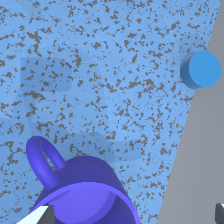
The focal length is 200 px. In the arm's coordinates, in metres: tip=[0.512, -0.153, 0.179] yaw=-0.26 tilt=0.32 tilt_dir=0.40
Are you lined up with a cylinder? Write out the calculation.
Cylinder: pixel (200, 70)
Where the gripper would land: (106, 160)
Error right in the picture ≈ 0.105 m
Error up in the picture ≈ 0.102 m
Picture right, in the arm's axes = (cos(yaw), sin(yaw)) = (cos(-0.26), sin(-0.26)) = (0.966, -0.257)
Picture up, in the arm's axes = (-sin(yaw), cos(yaw)) = (0.257, 0.966)
Move = error right × picture right + error up × picture up = 0.105 × (0.966, -0.257) + 0.102 × (0.257, 0.966) = (0.128, 0.072) m
Goal = tip + move = (0.512, -0.153) + (0.128, 0.072) = (0.640, -0.081) m
Length of the move = √(0.128² + 0.072²) = 0.147 m
Lined up (within 0.02 m)? 0.147 ≥ 0.02, so no
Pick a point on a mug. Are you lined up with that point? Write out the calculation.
Mug: pixel (81, 200)
Where the gripper would land: (106, 160)
Error right in the picture ≈ -0.027 m
Error up in the picture ≈ -0.039 m
Picture right, in the arm's axes = (cos(yaw), sin(yaw)) = (cos(-0.26), sin(-0.26)) = (0.966, -0.257)
Picture up, in the arm's axes = (-sin(yaw), cos(yaw)) = (0.257, 0.966)
Move = error right × picture right + error up × picture up = -0.027 × (0.966, -0.257) + (-0.039) × (0.257, 0.966) = (-0.036, -0.031) m
Goal = tip + move = (0.512, -0.153) + (-0.036, -0.031) = (0.476, -0.184) m
Length of the move = √((-0.036)² + (-0.031)²) = 0.048 m
Lined up (within 0.02 m)? 0.048 ≥ 0.02, so no
